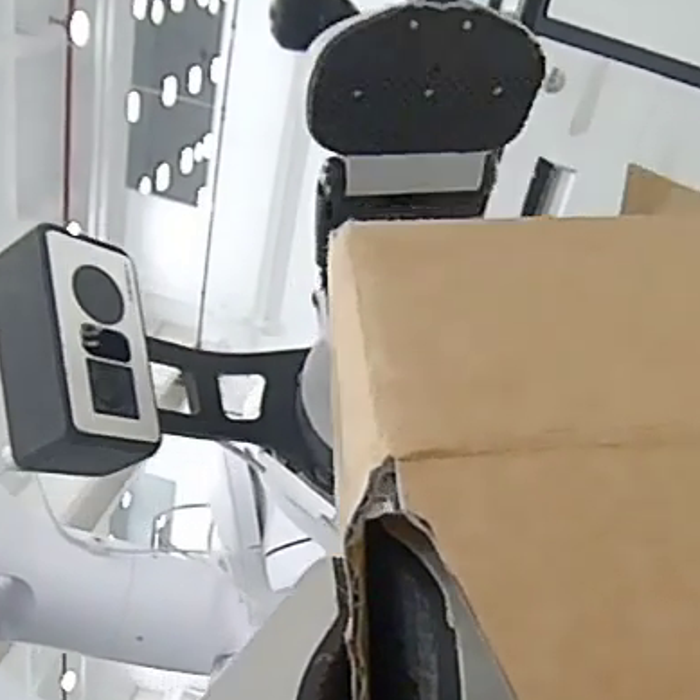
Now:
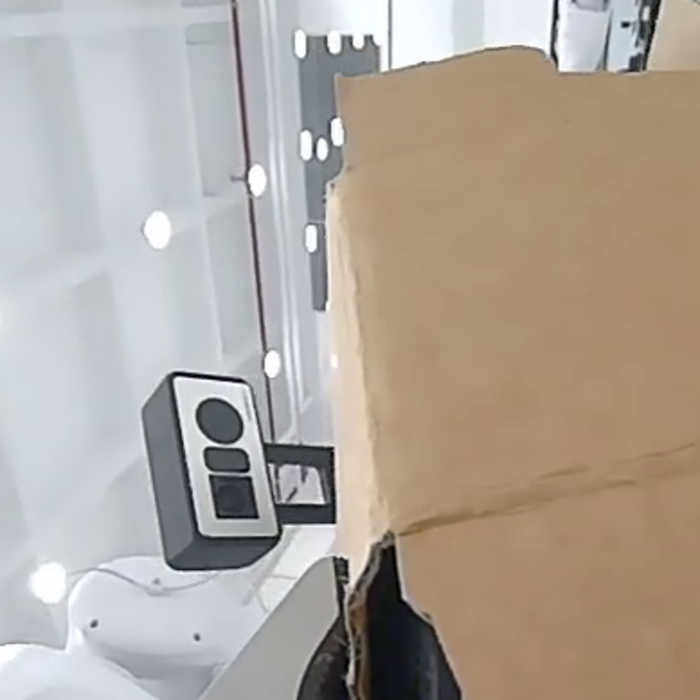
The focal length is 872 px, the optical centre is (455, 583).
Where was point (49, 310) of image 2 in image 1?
out of view
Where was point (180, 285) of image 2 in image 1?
out of view
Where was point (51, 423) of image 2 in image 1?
out of view
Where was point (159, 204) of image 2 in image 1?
out of view
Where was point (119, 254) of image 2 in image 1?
out of view
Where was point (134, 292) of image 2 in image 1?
out of view
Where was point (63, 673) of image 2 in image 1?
out of view
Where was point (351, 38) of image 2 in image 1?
out of view
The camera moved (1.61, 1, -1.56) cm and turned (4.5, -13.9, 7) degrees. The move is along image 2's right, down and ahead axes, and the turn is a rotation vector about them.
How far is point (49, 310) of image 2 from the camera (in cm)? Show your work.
Match in image 1: out of view, so can't triangulate
Depth by eye ≈ 541.9 cm
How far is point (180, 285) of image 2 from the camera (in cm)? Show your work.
Match in image 1: out of view, so can't triangulate
Depth by eye ≈ 671.7 cm
